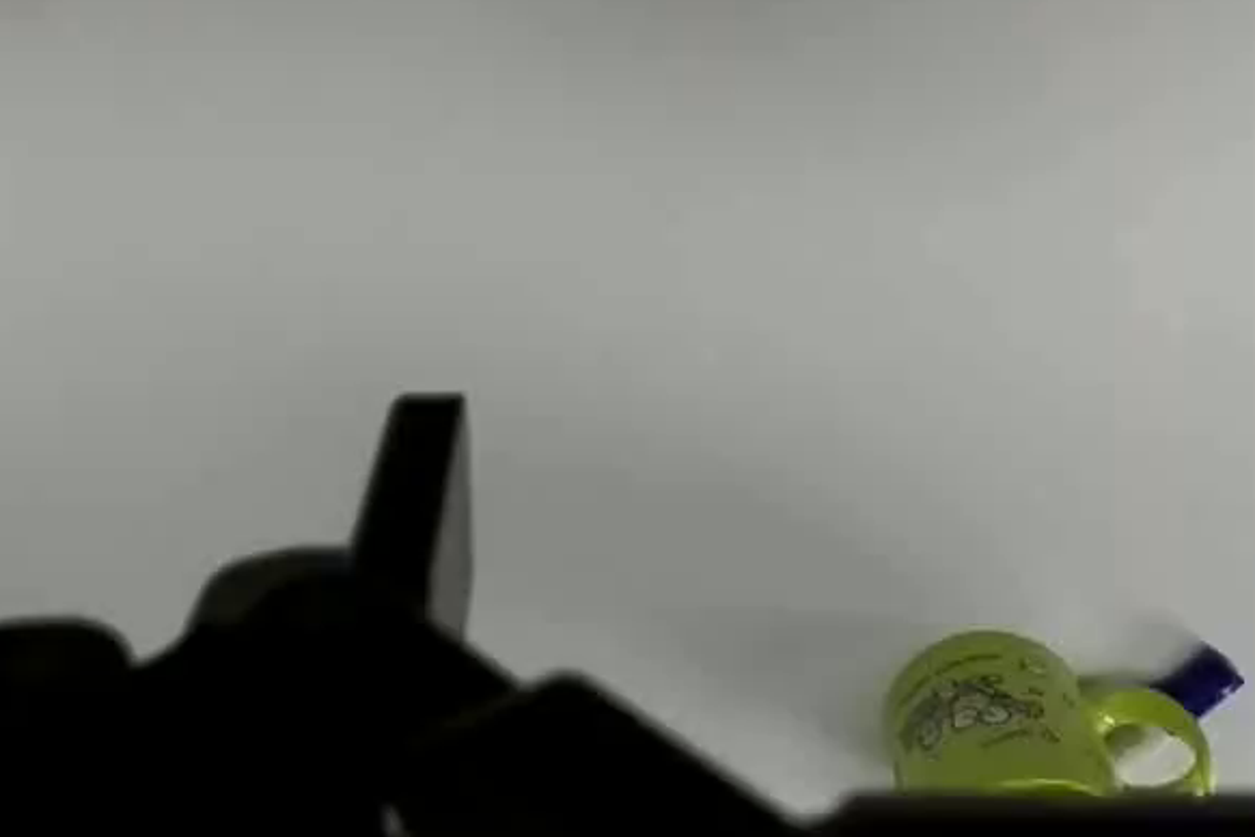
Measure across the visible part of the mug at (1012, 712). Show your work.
Physical size ≈ 12.3 cm
Opposite edges: (885, 708), (1193, 719)
Size in the image = sqrt((1193 - 885)^2 + (719 - 708)^2) = 308 px
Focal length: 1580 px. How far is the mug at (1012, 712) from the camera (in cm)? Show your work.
Depth = focal length * physical size / size in the image = 1580 * 12.3 / 308 = 63.1 cm
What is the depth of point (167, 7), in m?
0.587
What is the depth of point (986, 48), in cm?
57.6
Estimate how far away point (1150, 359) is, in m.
0.616
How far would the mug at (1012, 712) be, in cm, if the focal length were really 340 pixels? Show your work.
Depth = focal length * physical size / size in the image = 340 * 12.3 / 308 = 13.6 cm
